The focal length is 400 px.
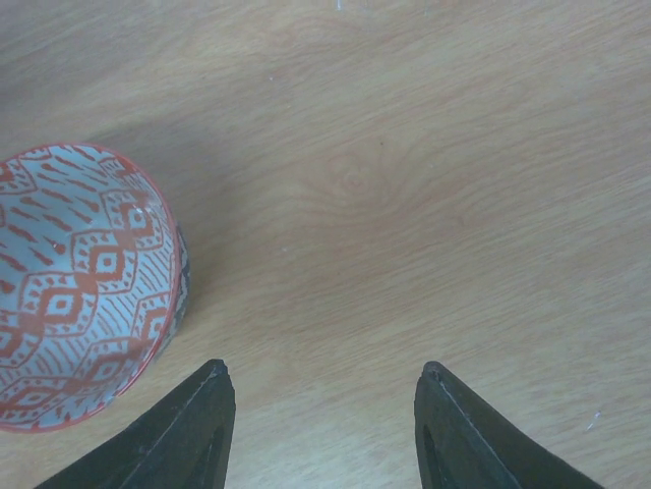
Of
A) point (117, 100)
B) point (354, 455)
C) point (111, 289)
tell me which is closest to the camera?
point (354, 455)

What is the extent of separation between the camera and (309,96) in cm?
22.5

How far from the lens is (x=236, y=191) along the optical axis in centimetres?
21.8

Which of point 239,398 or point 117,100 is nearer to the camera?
point 239,398

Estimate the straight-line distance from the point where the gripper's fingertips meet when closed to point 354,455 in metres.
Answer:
0.113

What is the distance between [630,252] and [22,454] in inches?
12.55

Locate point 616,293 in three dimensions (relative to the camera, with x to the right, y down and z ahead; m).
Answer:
(0.138, 0.025, 0.186)

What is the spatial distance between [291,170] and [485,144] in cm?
10.3

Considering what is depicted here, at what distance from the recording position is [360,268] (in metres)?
0.202

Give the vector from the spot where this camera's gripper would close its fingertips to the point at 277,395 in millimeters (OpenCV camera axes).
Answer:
(-23, 41, 99)

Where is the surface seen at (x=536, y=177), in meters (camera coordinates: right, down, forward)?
(0.108, -0.032, 0.201)

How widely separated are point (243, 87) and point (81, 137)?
10.2 centimetres

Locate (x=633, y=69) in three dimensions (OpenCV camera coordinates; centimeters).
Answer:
(16.1, -8.9, 20.5)

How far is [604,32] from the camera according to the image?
211 millimetres

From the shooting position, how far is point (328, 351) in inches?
7.71

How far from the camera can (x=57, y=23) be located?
25.8 cm

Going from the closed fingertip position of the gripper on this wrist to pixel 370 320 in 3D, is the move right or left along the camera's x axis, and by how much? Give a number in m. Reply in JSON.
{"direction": "right", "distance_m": 0.023}

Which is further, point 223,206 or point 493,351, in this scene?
point 223,206

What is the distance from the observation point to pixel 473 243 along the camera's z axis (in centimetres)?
19.8

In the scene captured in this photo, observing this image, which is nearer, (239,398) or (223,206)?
(239,398)

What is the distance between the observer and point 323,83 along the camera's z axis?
0.738ft

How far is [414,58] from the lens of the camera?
22.1cm

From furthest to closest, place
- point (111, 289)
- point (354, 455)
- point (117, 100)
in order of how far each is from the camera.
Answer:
1. point (117, 100)
2. point (111, 289)
3. point (354, 455)

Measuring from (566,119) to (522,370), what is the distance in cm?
12.9

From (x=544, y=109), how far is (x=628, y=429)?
0.156m

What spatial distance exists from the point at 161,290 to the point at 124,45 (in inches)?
6.35

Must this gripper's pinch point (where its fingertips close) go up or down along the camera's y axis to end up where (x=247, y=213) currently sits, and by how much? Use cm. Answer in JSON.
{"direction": "up", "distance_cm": 4.9}
